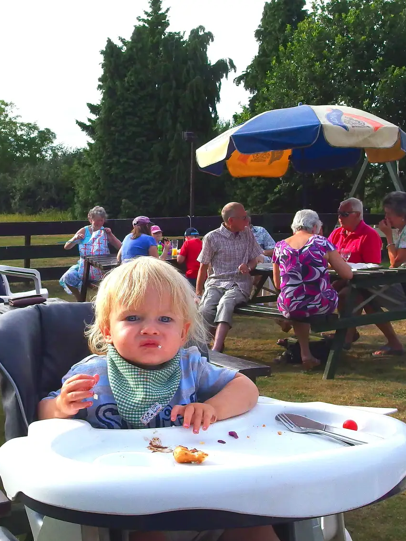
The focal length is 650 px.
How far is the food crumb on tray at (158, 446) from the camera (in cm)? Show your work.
Endpoints: (152, 437), (170, 452)
Actual size ≈ 6.0 cm
Size in pixels = sqrt((170 - 152)^2 + (452 - 437)^2) = 23 px
Depth = focal length * actual size / size in pixels = 650 * 6.0 / 23 = 169.6 cm
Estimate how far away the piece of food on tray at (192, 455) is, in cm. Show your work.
Endpoints: (173, 451), (206, 458)
Actual size ≈ 8.1 cm
Size in pixels = sqrt((206 - 173)^2 + (458 - 451)^2) = 34 px
Depth = focal length * actual size / size in pixels = 650 * 8.1 / 34 = 154.9 cm
